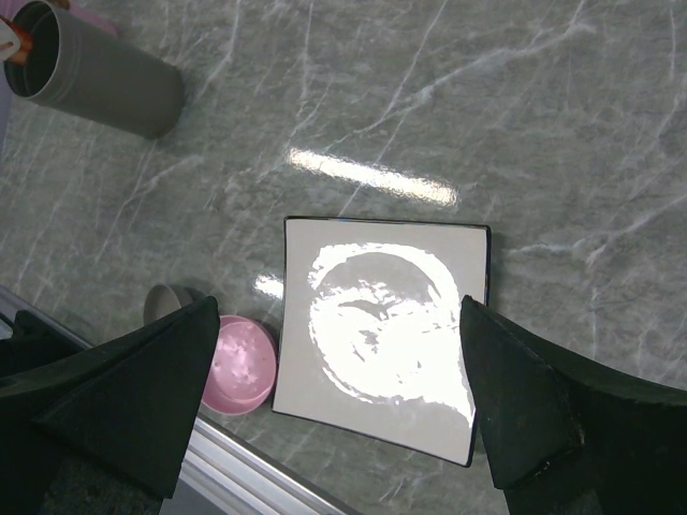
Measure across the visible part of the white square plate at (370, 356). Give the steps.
Actual size ≈ 21.2 cm
Edges: (374, 436), (389, 222)
Apparent size = √((389 - 374)² + (436 - 222)²) = 215 px
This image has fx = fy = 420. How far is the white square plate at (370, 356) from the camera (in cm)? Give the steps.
Distance from the camera = focal length · actual size / apparent size = 420 · 21.2 / 215 = 41.4 cm
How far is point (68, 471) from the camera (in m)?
0.07
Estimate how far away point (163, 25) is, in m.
0.57
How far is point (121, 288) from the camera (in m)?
0.60
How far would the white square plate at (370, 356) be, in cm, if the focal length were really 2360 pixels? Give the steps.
Distance from the camera = focal length · actual size / apparent size = 2360 · 21.2 / 215 = 232.7 cm
